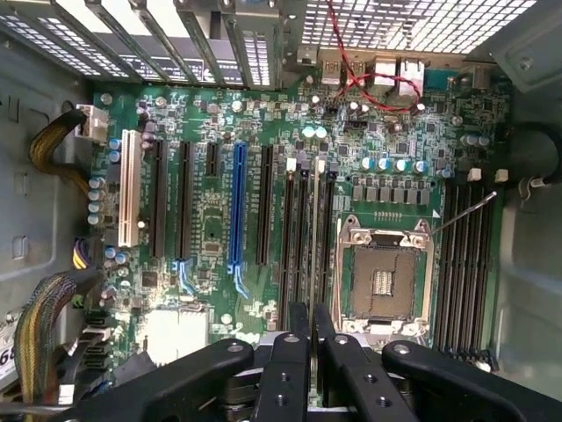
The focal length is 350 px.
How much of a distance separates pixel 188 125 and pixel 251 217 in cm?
8.4

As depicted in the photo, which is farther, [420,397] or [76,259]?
[76,259]

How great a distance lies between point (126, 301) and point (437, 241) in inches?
9.70

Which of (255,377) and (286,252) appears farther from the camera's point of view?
(286,252)

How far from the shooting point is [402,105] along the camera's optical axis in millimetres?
262

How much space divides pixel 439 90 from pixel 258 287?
20.4cm

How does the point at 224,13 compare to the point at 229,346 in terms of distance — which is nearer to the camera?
the point at 229,346

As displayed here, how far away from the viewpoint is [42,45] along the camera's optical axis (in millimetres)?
196

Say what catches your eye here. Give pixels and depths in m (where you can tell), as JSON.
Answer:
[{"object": "socket", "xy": [382, 281], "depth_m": 0.268}, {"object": "ram", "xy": [313, 247]}]

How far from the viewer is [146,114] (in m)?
0.254

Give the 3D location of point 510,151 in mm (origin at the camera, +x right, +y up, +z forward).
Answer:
(176, 49, 262)

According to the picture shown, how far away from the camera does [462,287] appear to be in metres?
0.270

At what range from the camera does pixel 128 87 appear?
0.843ft

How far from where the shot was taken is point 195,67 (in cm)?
25.7

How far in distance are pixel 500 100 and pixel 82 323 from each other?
14.39 inches

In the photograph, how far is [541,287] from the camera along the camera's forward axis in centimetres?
23.4

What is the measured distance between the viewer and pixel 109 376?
269mm

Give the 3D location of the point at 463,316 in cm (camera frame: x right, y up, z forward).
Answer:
(14.4, -8.0, 26.9)
